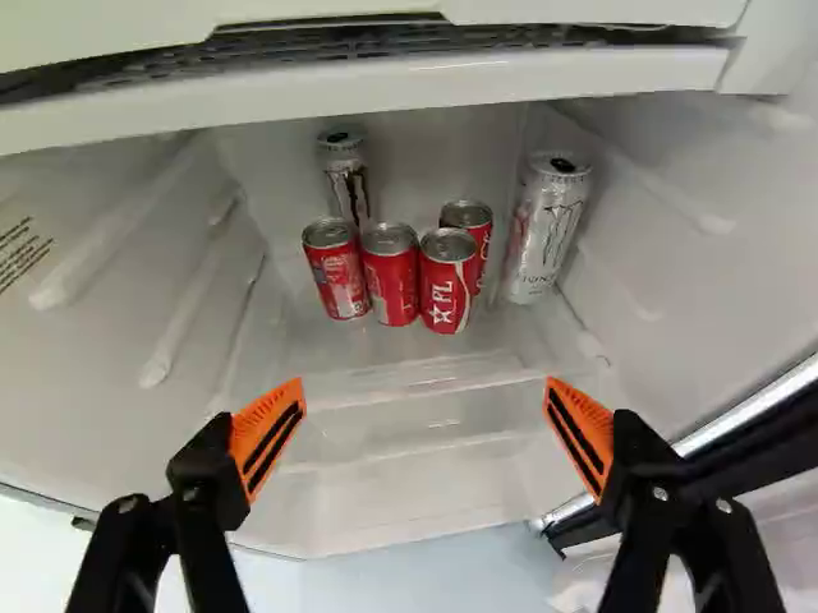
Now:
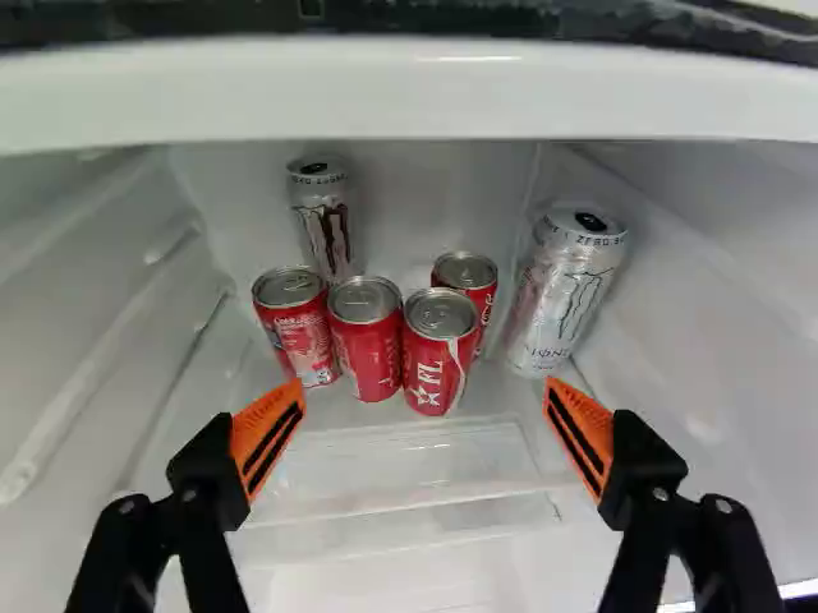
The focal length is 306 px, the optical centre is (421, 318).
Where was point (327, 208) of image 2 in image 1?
[351, 171]
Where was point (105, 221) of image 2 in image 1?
[183, 189]
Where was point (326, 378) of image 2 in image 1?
[359, 310]
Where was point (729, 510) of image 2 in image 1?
on the gripper
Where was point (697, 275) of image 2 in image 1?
[640, 198]
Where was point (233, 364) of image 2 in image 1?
[276, 314]
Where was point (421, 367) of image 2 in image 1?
[435, 288]
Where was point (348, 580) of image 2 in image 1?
[381, 493]
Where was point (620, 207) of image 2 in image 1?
[586, 151]
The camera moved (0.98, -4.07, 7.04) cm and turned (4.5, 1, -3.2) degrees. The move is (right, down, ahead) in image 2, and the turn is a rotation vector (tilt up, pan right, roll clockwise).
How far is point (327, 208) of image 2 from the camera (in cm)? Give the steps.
In image 1: (351, 171)
Lens distortion: small
Corrected for the turn = (351, 171) rotated by (-4.5, -1, 3.2) degrees = (355, 195)
Parallax in x = 355 - 327 = 28 px
Pixels from centre = 355 - 421 = -66 px
Depth = (focal length * move right - pixels from centre * move ahead) / parallax = (306 * 0.98 - (-66) * 7.04) / 28 = (299.88 - (-464.64)) / 28 = 764.52 / 28 = 27.3 cm
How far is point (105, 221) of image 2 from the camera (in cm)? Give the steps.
In image 1: (183, 189)
Lens distortion: too large to triangulate
Depth ~ 21.7 cm
